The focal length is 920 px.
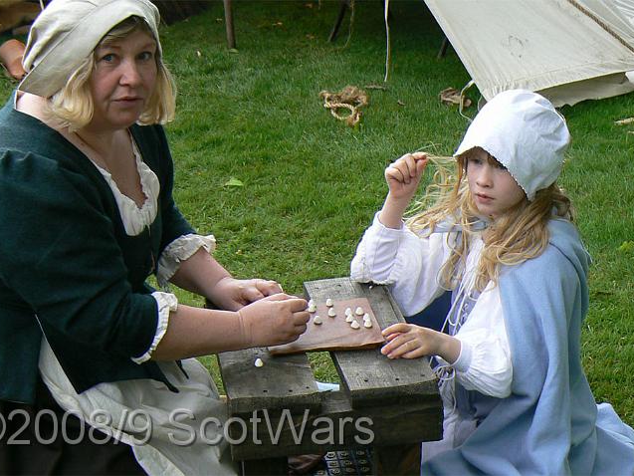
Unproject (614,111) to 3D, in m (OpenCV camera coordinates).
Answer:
(1.98, -0.84, 6.15)

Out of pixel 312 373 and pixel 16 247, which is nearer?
pixel 16 247

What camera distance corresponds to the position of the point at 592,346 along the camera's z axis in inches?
146

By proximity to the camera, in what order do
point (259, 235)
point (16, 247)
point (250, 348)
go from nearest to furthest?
point (16, 247), point (250, 348), point (259, 235)

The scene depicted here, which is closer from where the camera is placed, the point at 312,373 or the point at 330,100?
the point at 312,373

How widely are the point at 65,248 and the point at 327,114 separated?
4.31 metres

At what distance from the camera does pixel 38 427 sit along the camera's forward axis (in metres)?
2.16

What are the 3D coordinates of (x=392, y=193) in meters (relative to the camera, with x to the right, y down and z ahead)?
(0.22, -0.13, 2.67)

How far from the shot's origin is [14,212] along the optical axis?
195cm

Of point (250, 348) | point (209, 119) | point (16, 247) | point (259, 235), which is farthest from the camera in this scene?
point (209, 119)

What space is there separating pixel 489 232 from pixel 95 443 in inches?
48.7

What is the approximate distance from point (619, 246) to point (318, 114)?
241 cm

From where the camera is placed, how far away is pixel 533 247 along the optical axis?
255 centimetres

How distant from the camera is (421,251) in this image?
278 cm

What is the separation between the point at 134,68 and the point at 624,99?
497 centimetres

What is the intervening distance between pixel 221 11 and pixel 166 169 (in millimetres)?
6447

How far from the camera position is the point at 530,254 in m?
2.54

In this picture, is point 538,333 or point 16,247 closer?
point 16,247

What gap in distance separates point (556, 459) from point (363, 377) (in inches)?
24.8

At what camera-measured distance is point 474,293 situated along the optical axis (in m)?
2.70

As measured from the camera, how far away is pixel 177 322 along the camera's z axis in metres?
2.18

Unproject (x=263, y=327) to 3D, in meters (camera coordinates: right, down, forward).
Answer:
(-0.13, 0.22, 2.27)

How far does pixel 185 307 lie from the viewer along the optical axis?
2.23 meters
